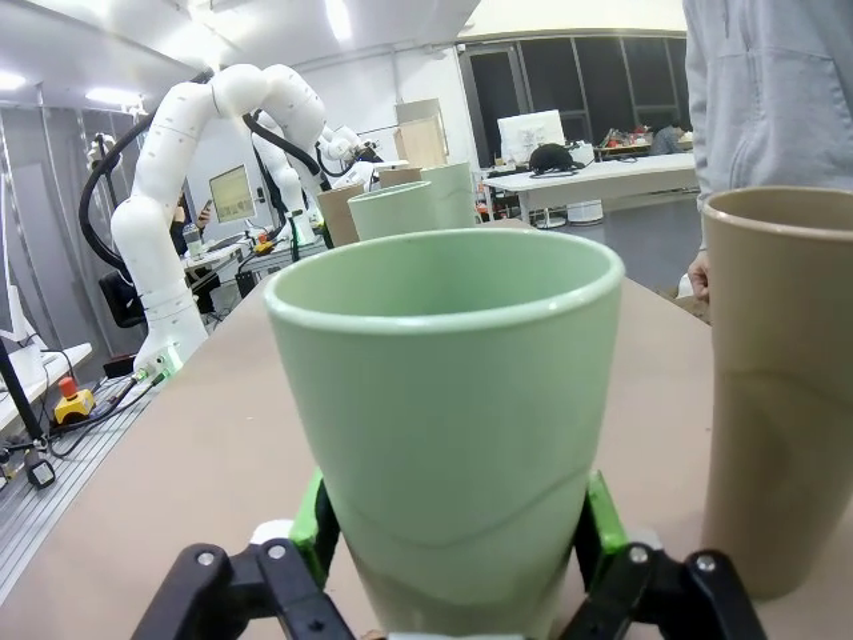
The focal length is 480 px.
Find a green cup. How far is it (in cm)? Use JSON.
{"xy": [397, 210], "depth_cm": 44.2}
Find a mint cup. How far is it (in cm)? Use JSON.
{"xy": [448, 374], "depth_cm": 6.9}
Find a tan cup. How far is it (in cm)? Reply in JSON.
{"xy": [780, 243], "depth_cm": 10.1}
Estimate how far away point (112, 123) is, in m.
4.444
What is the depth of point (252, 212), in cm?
314.1
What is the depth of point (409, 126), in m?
2.379
